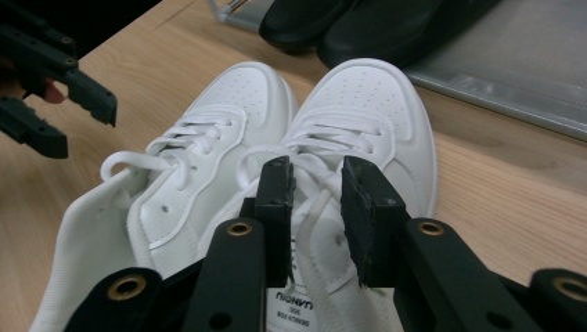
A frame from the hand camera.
Q: Give me the depth of the surface at column 183, row 25. (in cm) Just the number.
A: 44.5
Q: What's the range from the camera to the surface at column 111, row 42 (cm)? Just the number.
A: 47.8
Q: Where along the depth axis is the surface at column 355, row 168, counting from the camera (cm)? Just the number.
A: 9.6
Q: the surface at column 409, row 287 or the surface at column 475, row 47 nearer to camera
A: surface at column 409, row 287
